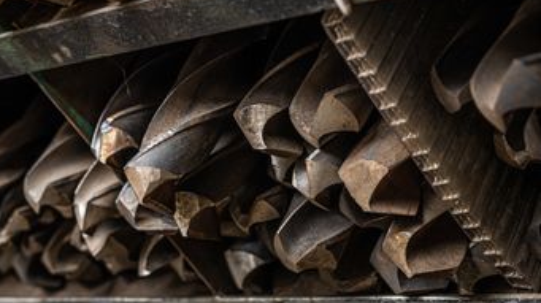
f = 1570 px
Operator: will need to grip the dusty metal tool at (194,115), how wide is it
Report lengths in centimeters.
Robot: 2.1 cm.
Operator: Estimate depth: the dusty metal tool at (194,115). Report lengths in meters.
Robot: 0.506 m.
